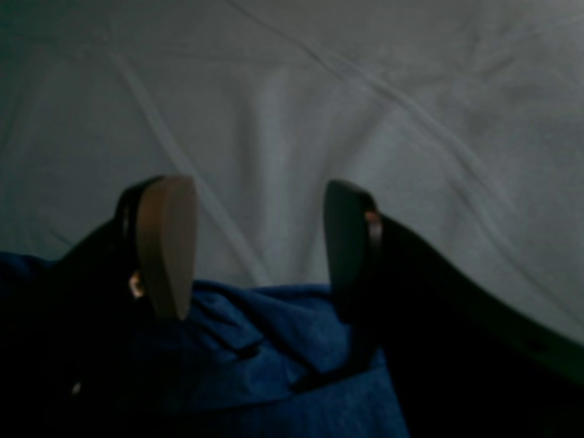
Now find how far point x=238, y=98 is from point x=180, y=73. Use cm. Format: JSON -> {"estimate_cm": 6.1}
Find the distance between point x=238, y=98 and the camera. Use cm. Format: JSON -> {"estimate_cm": 25.8}
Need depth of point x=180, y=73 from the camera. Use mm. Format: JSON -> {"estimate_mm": 272}
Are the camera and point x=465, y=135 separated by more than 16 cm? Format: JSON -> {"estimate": true}
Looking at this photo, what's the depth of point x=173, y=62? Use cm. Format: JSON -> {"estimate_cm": 27.6}
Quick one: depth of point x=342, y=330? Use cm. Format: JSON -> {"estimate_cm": 19.4}
